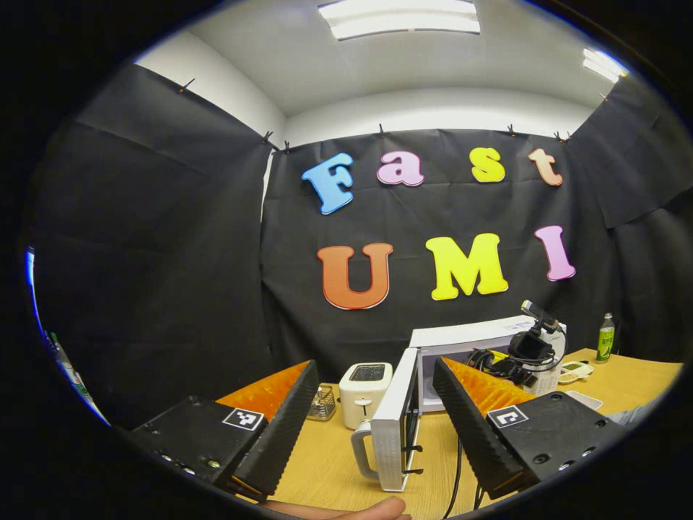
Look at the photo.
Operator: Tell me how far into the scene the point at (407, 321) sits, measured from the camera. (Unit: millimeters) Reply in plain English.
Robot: The point at (407, 321) appears at a camera distance of 814 mm.
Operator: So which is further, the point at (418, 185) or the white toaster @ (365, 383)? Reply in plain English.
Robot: Of the two, the point at (418, 185) and the white toaster @ (365, 383), the farther is the point at (418, 185).
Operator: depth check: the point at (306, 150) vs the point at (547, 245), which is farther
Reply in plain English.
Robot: Depth comparison of the point at (306, 150) and the point at (547, 245): the farther is the point at (306, 150).
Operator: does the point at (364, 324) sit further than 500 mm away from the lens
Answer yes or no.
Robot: Yes.
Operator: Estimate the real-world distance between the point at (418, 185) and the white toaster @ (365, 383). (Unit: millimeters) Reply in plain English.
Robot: The white toaster @ (365, 383) lies at a distance from the point at (418, 185) of about 898 mm.
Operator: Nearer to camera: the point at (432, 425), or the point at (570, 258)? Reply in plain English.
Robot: Between the point at (432, 425) and the point at (570, 258), the one closer to the camera is the point at (432, 425).
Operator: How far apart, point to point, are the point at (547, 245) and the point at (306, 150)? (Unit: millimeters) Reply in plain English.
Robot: The Euclidean distance from the point at (547, 245) to the point at (306, 150) measures 1292 mm.
